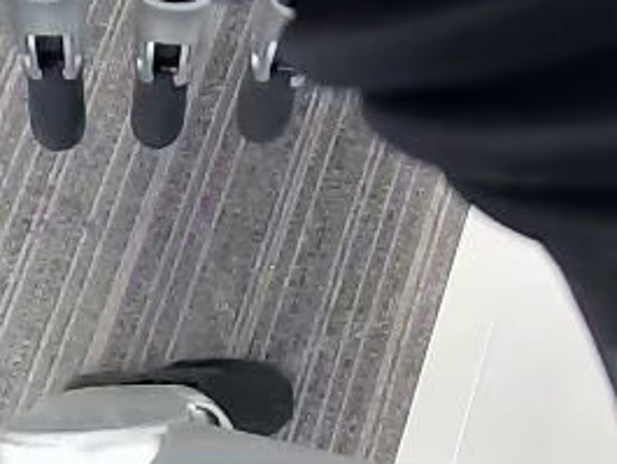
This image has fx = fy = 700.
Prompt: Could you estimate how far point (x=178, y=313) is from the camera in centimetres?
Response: 55.6 centimeters

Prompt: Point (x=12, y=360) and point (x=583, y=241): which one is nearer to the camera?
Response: point (x=583, y=241)

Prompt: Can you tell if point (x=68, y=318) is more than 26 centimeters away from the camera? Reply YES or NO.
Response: YES

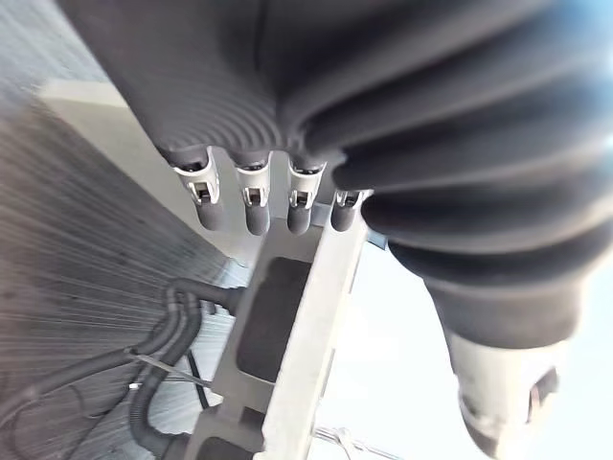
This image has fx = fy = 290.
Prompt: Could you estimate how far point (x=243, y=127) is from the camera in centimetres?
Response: 7.3 centimeters

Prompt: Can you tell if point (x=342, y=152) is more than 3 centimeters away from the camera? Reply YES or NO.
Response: YES

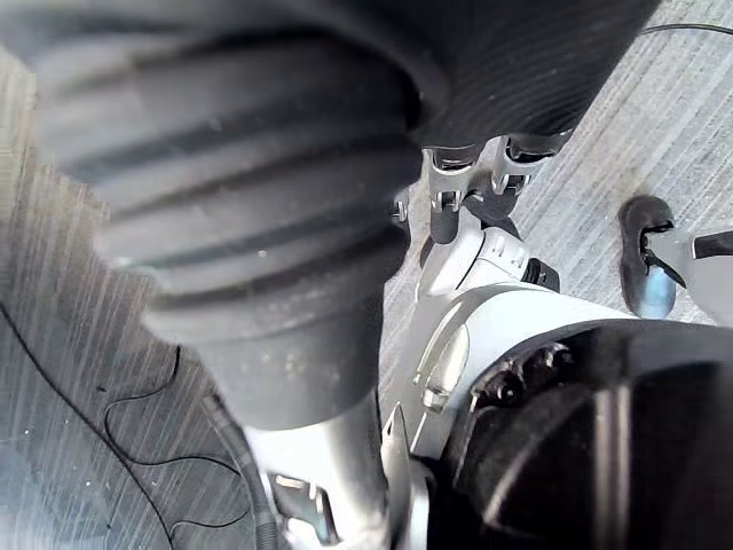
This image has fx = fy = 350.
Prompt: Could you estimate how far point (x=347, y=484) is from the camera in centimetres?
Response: 6.4 centimeters

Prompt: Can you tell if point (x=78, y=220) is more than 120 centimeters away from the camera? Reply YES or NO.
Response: NO

